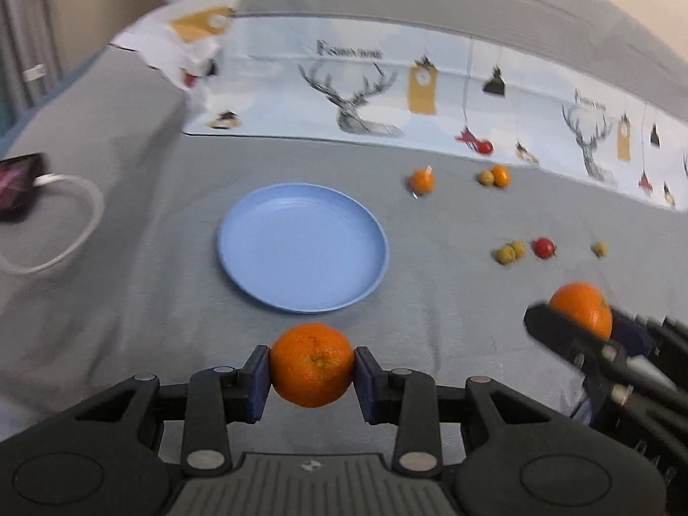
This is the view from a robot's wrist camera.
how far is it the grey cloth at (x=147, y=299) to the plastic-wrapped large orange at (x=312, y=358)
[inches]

roughly 11.6 inches

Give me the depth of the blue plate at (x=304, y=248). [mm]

Somewhere near 424 millimeters.

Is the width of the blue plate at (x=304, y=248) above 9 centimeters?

yes

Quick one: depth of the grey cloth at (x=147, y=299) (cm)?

Maybe 36.1 centimeters.

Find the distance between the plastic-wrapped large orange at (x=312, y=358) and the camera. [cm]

Around 12.7 centimeters.

